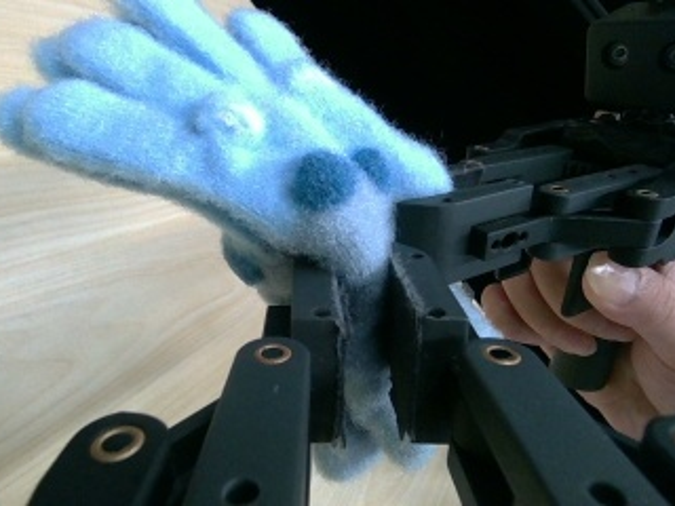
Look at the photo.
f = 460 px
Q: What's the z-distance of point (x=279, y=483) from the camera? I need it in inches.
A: 1.7 inches
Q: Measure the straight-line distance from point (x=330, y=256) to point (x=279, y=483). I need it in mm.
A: 53 millimetres
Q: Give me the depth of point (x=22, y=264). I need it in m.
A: 0.211 metres
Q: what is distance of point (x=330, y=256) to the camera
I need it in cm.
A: 9.1 centimetres
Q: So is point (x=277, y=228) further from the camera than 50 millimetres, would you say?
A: yes
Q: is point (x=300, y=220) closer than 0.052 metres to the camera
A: no
